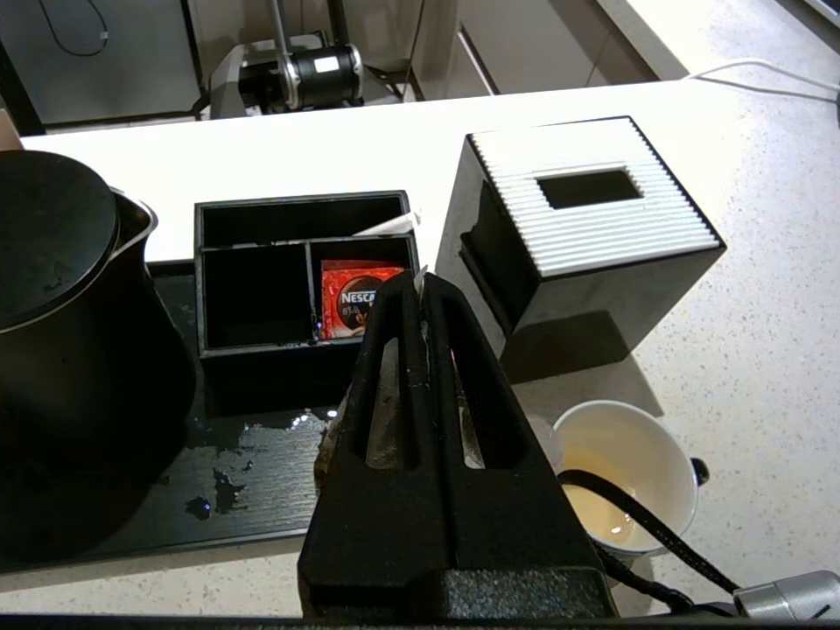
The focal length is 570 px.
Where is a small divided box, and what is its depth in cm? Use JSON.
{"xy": [266, 239], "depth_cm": 45.5}
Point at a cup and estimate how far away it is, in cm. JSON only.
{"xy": [616, 444], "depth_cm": 36.6}
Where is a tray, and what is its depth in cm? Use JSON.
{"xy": [219, 491], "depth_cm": 39.6}
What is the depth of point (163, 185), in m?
0.549
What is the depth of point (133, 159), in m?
0.561
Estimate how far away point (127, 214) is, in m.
0.309
